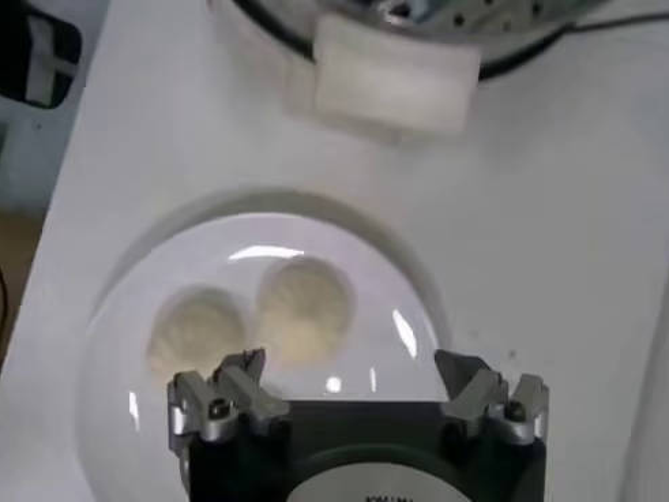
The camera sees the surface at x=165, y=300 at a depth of 37.7 centimeters.
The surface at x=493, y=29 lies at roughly 27.9 centimeters from the camera.
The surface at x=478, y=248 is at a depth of 43.3 centimeters.
